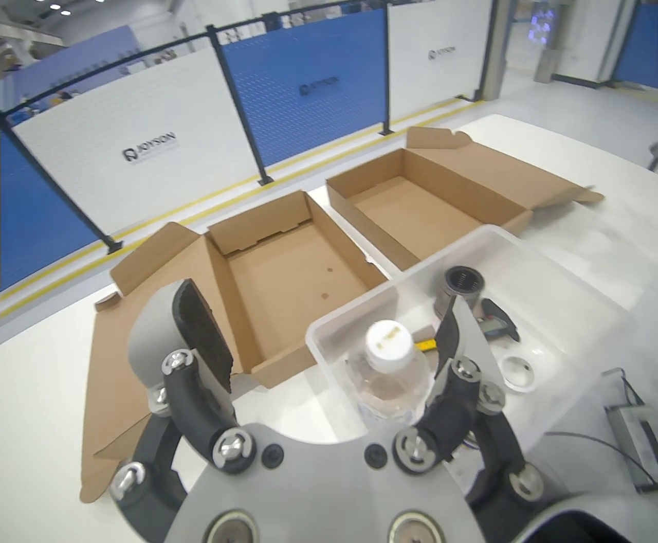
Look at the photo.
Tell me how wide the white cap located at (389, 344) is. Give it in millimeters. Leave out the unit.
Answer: 30
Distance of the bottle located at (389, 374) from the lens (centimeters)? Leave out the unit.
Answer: 16.4
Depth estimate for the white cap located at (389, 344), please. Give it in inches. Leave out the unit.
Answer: 6.2
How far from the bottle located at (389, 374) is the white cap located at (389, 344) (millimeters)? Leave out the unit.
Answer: 23
